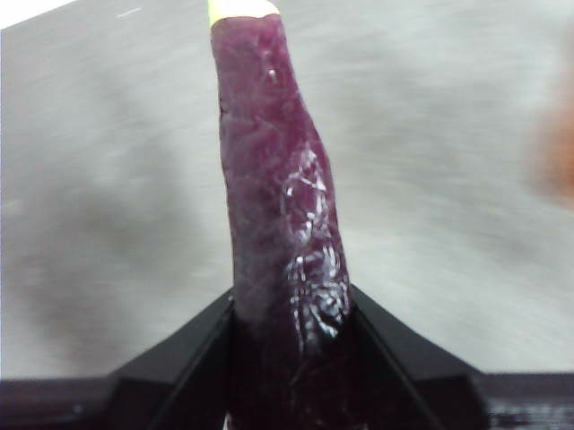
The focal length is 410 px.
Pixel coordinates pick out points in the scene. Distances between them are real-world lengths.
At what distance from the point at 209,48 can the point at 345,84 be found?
17.0 cm

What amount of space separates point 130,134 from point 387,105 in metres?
0.299

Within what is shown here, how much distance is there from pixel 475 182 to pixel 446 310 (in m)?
0.161

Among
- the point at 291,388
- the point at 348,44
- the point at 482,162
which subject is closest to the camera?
the point at 291,388

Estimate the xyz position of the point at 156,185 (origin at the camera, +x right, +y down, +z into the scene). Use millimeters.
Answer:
(-136, -30, 404)

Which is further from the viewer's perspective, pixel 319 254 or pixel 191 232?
pixel 191 232

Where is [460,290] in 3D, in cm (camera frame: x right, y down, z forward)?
(16.6, 7.5, 40.7)

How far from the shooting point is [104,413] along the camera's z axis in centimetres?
5.2

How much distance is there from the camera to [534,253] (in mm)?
439

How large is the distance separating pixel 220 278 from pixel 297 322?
28.4cm

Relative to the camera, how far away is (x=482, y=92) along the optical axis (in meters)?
0.534

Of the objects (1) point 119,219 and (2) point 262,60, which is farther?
(1) point 119,219

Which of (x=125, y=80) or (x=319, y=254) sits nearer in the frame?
(x=319, y=254)

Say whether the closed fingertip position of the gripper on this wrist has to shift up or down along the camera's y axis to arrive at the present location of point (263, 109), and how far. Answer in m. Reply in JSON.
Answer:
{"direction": "up", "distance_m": 0.057}

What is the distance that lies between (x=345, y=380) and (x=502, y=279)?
1.238 ft

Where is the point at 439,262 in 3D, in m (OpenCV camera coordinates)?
(0.148, 0.048, 0.415)

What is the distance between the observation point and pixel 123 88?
0.446 meters

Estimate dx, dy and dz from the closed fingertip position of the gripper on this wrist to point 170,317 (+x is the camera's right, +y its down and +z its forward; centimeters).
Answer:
(-10.6, 6.1, 21.9)

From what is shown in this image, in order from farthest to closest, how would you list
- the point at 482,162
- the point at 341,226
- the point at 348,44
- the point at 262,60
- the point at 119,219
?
the point at 348,44 → the point at 482,162 → the point at 341,226 → the point at 119,219 → the point at 262,60

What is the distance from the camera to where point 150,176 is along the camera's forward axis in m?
0.408

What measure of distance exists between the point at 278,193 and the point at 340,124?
15.17 inches

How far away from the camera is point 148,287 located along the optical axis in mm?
360

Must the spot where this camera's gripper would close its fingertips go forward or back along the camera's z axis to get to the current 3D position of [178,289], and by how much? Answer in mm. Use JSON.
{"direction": "forward", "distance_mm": 231}

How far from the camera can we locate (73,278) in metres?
0.352

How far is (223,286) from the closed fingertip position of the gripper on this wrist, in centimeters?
25.1

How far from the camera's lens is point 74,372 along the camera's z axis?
32.2 cm

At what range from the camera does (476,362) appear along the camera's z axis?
380 millimetres
